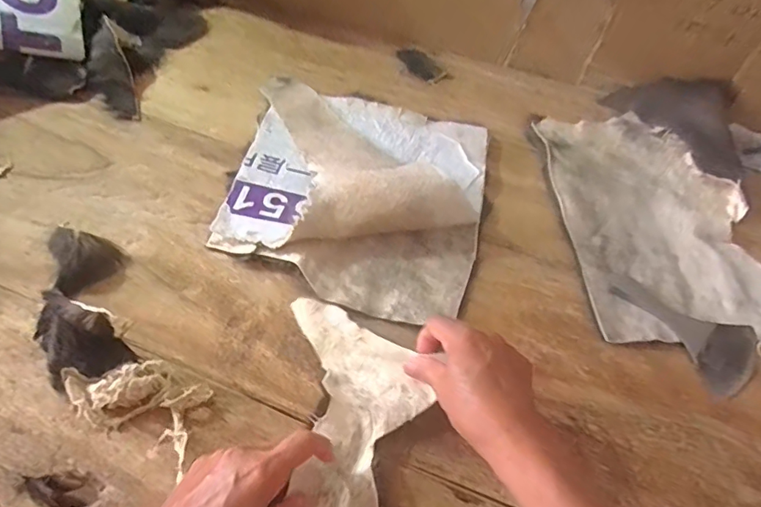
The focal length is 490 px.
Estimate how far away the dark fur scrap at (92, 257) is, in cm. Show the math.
Endpoints: (52, 257), (127, 257)
Real size ≈ 7.4 cm
Size in pixels = 127 − 52 = 75 px
Distance from the camera = focal length × real size ÷ size in pixels = 490 × 7.4 ÷ 75 = 48.3 cm
